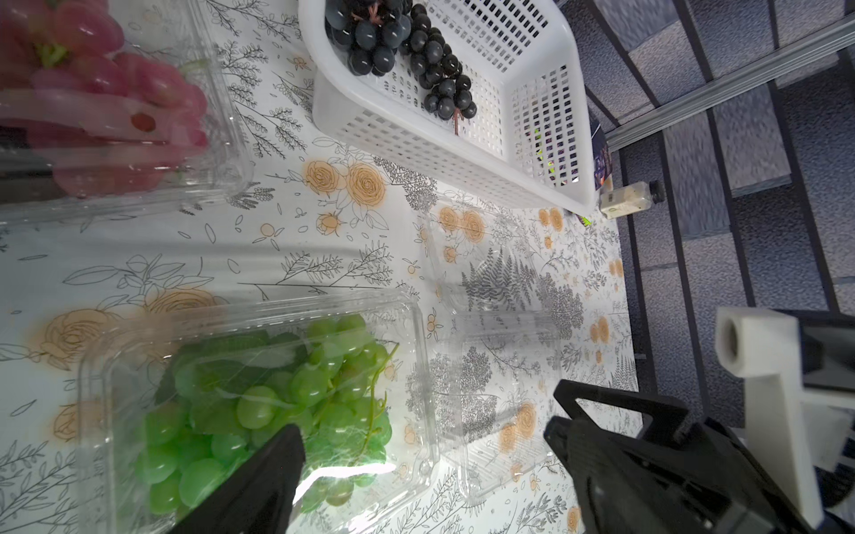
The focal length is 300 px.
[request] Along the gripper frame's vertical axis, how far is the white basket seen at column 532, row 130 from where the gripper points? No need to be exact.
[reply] 55 mm up
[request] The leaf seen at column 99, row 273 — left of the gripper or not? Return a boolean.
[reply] true
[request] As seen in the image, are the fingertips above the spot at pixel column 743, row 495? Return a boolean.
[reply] true
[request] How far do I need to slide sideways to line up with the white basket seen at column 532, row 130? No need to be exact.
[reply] 141 mm to the right
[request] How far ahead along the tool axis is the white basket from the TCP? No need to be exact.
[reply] 393 mm
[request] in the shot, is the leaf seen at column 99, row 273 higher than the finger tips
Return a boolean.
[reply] true
